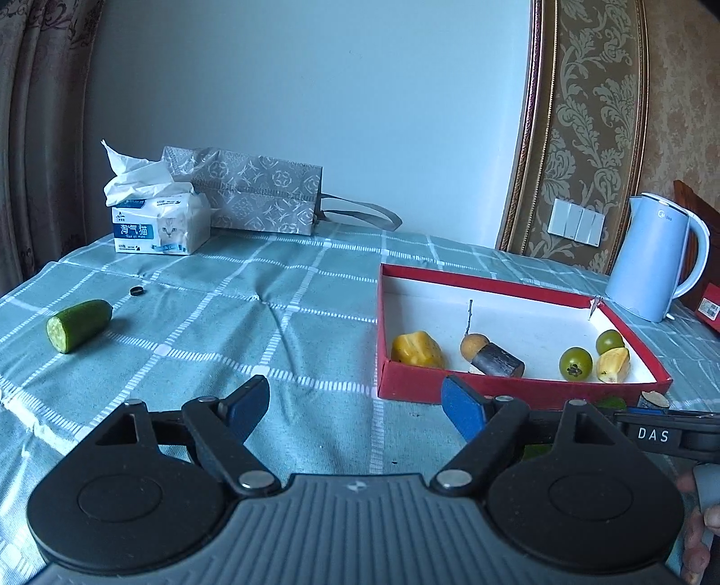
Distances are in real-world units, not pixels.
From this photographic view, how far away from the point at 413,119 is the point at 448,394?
2.453ft

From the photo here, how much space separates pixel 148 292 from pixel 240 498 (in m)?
0.33

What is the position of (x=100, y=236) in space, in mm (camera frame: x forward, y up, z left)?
(848, 205, 834)

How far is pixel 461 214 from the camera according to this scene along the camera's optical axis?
30.97 inches

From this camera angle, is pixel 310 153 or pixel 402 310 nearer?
pixel 402 310

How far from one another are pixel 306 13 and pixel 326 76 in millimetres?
199

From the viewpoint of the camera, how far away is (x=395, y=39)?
0.62m

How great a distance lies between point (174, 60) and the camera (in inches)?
25.41

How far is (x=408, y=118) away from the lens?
70.6 centimetres

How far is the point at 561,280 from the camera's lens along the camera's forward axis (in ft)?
1.88

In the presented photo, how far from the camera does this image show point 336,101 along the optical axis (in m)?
0.70

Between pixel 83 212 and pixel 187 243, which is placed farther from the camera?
pixel 83 212

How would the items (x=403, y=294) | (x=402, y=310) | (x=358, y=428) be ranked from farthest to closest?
(x=403, y=294)
(x=402, y=310)
(x=358, y=428)

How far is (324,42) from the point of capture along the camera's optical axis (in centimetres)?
64.1

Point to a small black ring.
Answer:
(137, 291)

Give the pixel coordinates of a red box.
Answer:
[711, 306]

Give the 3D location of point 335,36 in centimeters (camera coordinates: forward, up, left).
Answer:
(63.2, 64.0, 5.2)

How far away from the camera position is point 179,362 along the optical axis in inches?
9.17

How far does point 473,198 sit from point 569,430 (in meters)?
0.78

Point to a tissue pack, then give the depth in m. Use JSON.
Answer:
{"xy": [160, 225], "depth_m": 0.391}

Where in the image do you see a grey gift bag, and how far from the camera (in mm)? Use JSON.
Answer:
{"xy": [257, 194], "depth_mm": 522}
